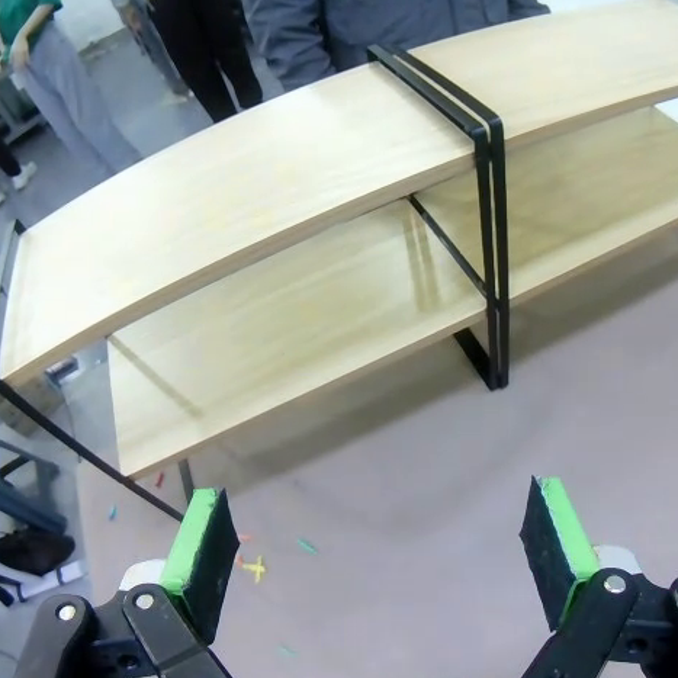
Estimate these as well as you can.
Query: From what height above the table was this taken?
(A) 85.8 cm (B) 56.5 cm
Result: B
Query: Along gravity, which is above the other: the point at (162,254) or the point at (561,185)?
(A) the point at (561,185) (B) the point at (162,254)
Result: B
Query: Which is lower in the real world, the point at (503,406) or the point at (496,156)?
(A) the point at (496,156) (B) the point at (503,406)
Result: B
